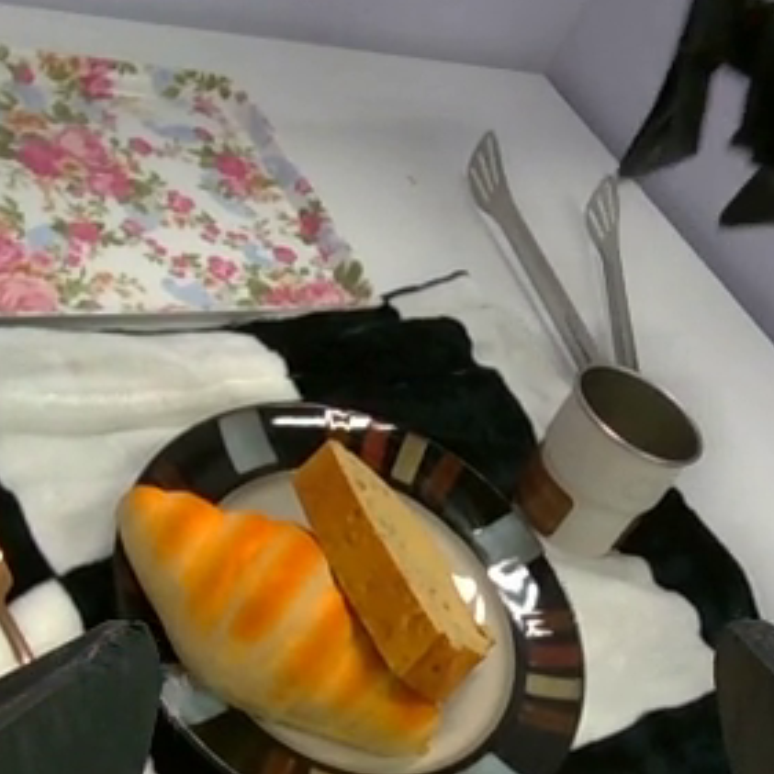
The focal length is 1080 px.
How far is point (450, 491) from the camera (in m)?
0.546
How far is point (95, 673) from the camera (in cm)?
12.5
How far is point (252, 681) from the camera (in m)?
0.406
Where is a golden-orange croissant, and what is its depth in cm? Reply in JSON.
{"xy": [260, 621], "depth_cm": 40.1}
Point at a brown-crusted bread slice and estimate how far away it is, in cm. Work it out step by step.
Pixel: (392, 566)
Endpoints: (314, 454), (461, 681)
Apparent size = √((461 - 314)² + (681 - 454)²) = 270 px
True size ≈ 11.2 cm
Distance = focal length · true size / apparent size = 1080 · 11.2 / 270 = 44.8 cm
